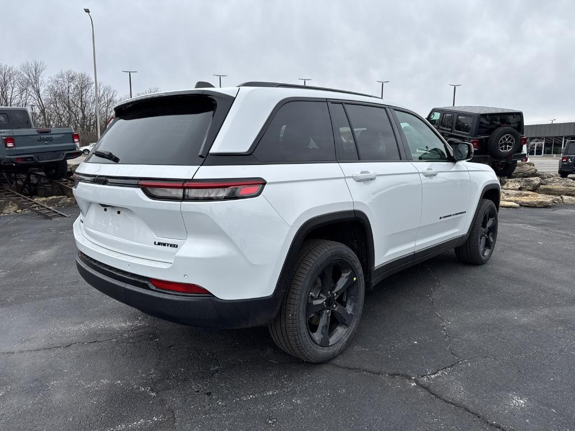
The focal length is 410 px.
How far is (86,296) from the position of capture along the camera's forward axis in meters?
4.02

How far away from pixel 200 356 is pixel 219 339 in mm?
259

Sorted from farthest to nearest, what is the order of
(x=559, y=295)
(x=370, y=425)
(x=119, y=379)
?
(x=559, y=295) → (x=119, y=379) → (x=370, y=425)

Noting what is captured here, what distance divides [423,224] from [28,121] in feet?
40.7

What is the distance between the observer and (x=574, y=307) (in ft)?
12.3

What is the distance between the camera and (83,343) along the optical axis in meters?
3.09

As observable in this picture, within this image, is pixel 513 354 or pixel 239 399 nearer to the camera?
pixel 239 399

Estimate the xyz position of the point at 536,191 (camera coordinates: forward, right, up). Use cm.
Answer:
(1132, 694, 68)

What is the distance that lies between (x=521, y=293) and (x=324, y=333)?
249 centimetres

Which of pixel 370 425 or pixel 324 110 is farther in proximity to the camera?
pixel 324 110

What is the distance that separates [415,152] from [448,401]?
2106 millimetres

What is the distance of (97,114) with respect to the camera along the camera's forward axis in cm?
2958

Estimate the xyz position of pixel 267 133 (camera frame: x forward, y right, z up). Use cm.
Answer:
(242, -12, 49)

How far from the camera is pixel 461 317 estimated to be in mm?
3508

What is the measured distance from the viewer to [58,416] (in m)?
2.26

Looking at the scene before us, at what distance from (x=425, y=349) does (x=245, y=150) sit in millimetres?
1954

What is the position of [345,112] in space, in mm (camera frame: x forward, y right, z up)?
(3066, 438, 777)

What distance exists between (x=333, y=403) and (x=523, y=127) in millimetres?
11618

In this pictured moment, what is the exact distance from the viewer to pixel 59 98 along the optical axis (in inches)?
1978

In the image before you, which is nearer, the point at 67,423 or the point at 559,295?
the point at 67,423

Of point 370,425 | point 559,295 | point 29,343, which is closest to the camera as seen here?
point 370,425

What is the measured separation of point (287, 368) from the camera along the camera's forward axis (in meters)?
2.73

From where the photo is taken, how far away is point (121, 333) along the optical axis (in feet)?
10.6
